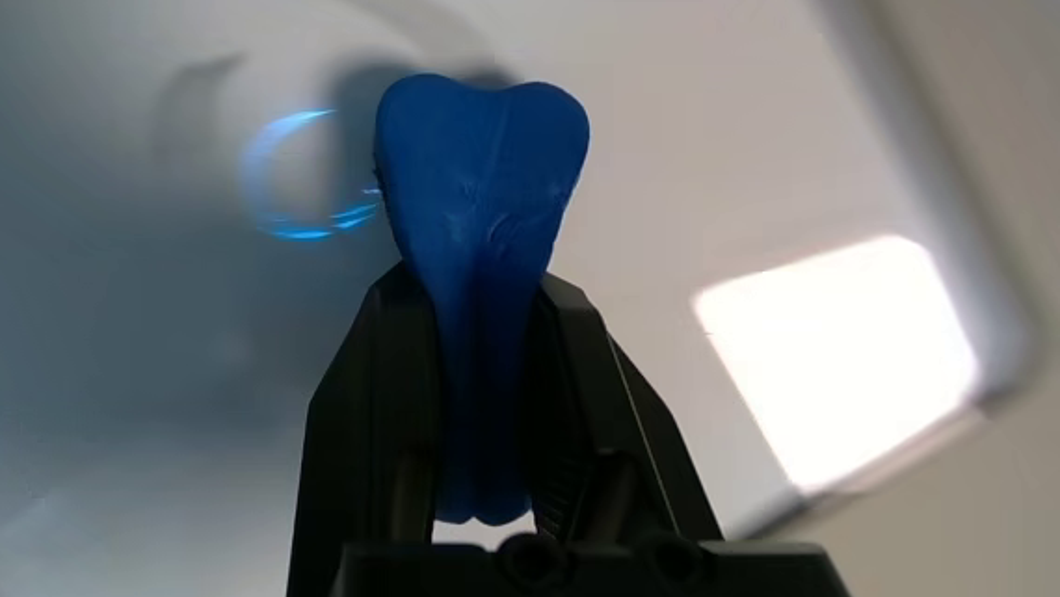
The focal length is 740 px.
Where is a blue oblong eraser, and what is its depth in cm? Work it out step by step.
Pixel: (480, 222)
Endpoints: (454, 521), (485, 87)
Size in the image = √((485 − 454)² + (521 − 87)²) = 435 px
True size ≈ 7.2 cm
Distance = focal length × true size ÷ size in the image = 740 × 7.2 ÷ 435 = 12.2 cm
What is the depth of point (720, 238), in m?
0.17
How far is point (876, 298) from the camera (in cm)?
18.0
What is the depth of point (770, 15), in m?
0.16
